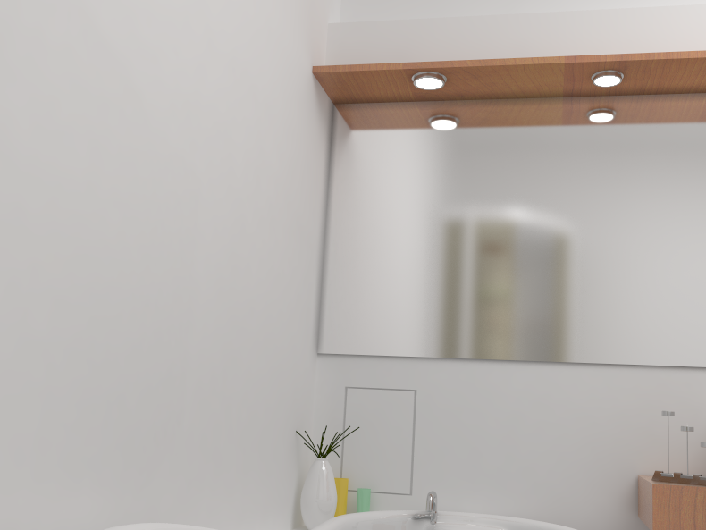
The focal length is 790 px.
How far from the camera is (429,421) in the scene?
2.54 metres

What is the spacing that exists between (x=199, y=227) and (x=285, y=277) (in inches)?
23.4

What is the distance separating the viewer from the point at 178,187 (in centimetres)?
168

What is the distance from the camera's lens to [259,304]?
2.14 meters

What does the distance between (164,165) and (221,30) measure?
0.44 metres

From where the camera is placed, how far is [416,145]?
273cm

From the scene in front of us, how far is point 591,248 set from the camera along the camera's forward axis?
8.25 feet

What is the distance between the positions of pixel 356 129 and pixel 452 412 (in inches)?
40.7

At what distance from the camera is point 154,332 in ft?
5.21

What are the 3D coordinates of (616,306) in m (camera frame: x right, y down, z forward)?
(0.83, 0.13, 2.46)

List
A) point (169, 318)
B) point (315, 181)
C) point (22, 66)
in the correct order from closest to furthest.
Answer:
1. point (22, 66)
2. point (169, 318)
3. point (315, 181)

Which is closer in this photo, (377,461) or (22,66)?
(22,66)

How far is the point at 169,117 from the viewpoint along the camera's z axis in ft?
5.39

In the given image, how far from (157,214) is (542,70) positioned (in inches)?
54.5

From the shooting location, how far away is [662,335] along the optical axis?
2.41m

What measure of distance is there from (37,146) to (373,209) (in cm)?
158

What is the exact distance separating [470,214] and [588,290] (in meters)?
0.46

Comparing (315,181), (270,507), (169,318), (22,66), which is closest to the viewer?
(22,66)

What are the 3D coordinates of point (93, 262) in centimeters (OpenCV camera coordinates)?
(-44, 0, 138)

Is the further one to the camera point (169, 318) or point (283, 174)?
point (283, 174)

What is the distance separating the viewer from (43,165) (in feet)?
4.10

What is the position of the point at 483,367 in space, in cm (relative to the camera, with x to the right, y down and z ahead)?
(42, 33, 253)

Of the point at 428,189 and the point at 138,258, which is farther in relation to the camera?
the point at 428,189
